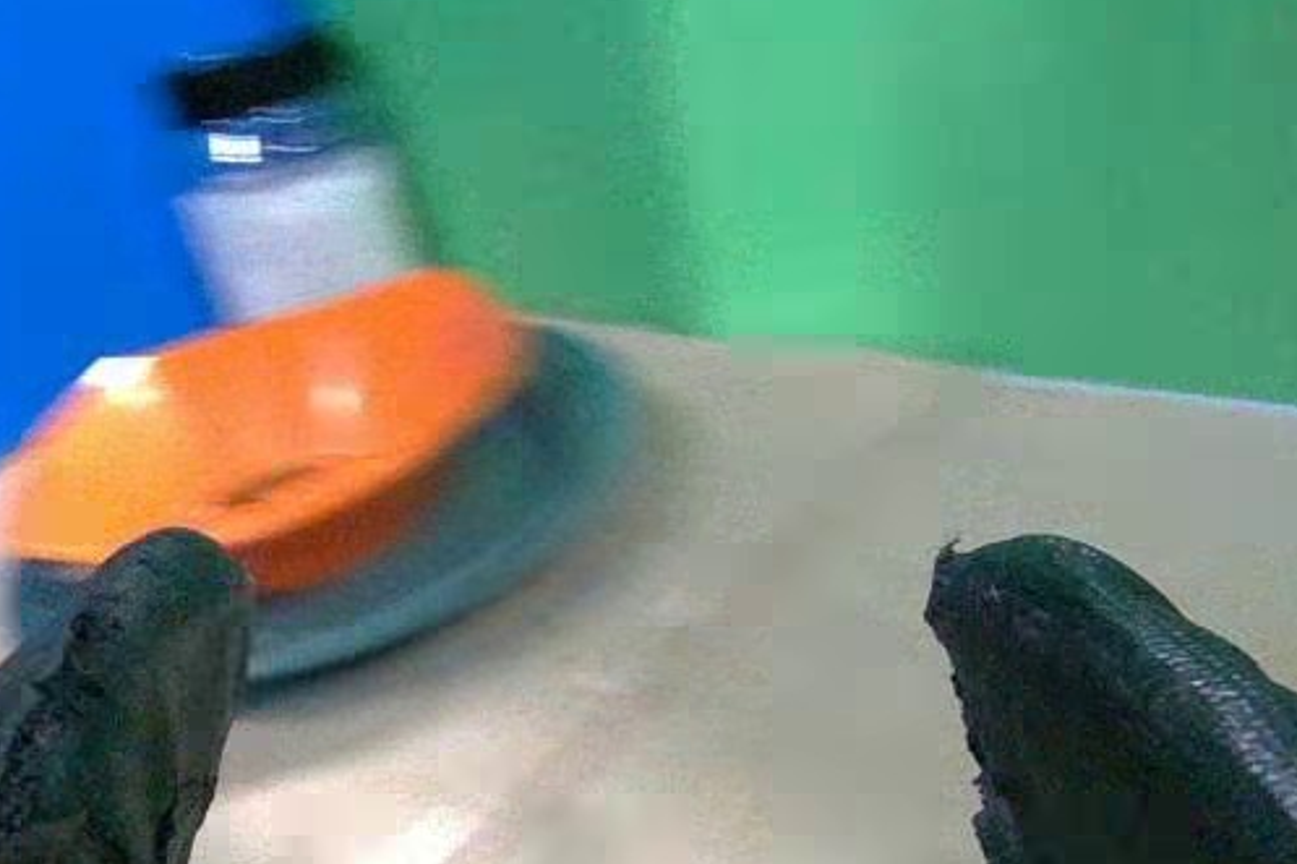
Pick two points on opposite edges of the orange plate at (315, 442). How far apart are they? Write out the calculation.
True span ≈ 16.6 cm
Opposite edges: (6, 527), (517, 387)
Span in pixels = √((517 − 6)² + (527 − 387)²) = 530 px
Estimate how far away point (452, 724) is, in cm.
27.9
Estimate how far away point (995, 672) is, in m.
0.087
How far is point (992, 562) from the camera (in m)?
0.089
